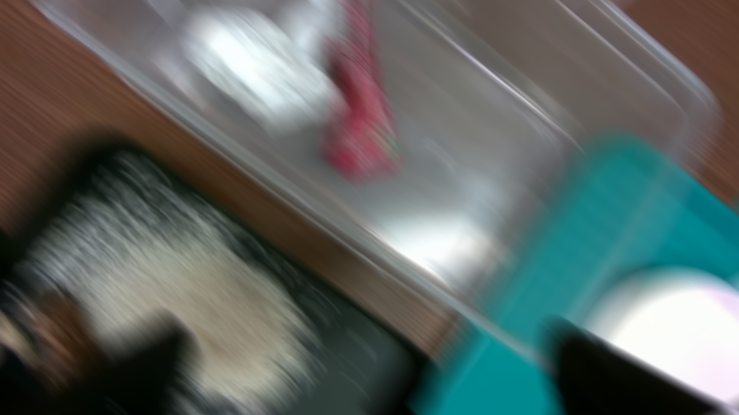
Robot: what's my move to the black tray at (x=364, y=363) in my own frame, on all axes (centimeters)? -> 0.5 centimetres to the left, 15.2 centimetres down and 12.7 centimetres forward, gripper frame.
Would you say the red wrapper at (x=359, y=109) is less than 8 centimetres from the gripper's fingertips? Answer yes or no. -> No
